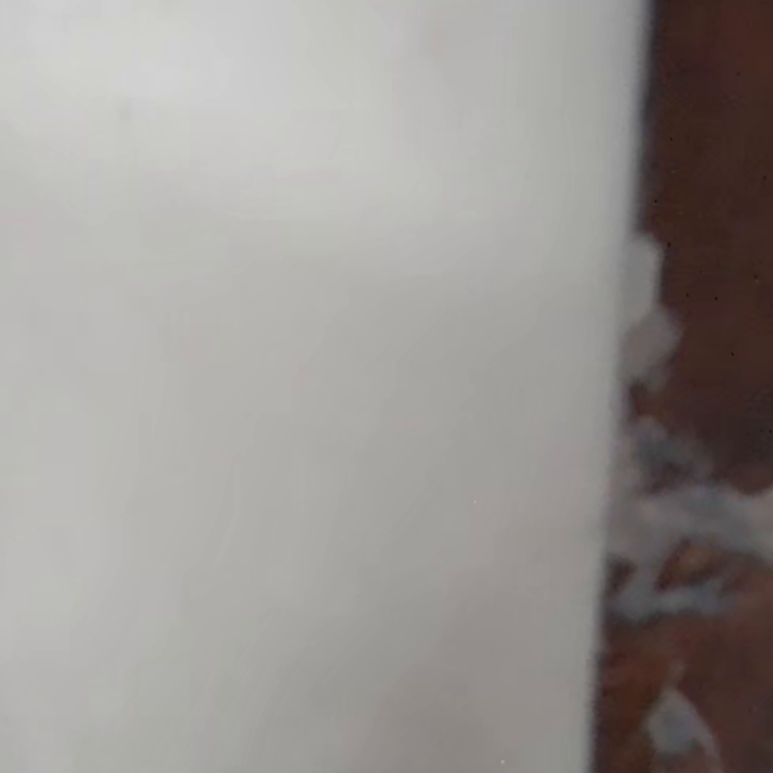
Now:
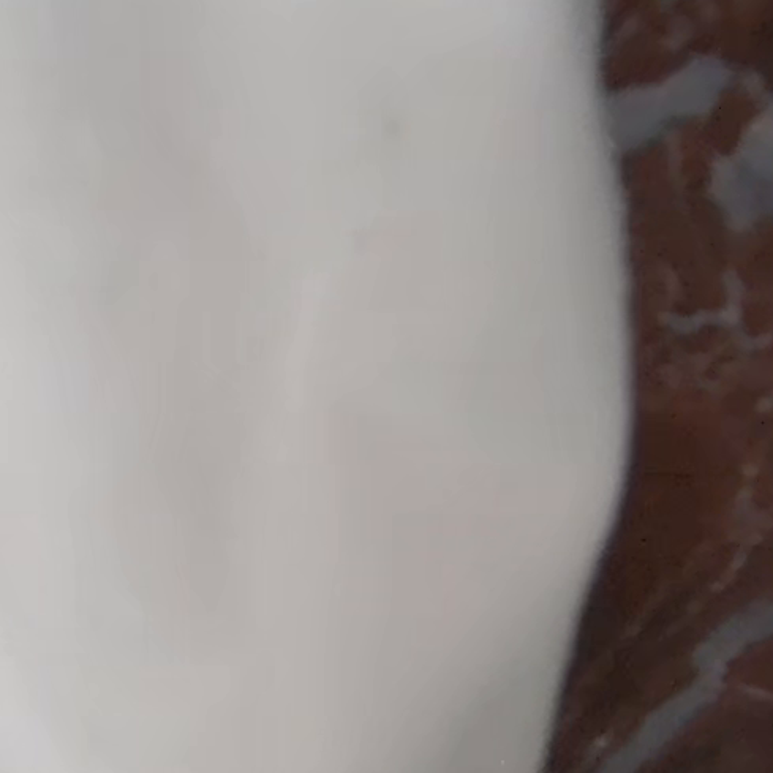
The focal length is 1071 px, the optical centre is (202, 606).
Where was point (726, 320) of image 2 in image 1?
out of view
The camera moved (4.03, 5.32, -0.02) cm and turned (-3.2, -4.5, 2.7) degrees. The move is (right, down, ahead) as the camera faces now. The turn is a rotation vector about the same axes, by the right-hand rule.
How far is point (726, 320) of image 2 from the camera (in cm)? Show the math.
Same point in image 1: out of view, so can't triangulate
Depth by eye ≈ 8.3 cm
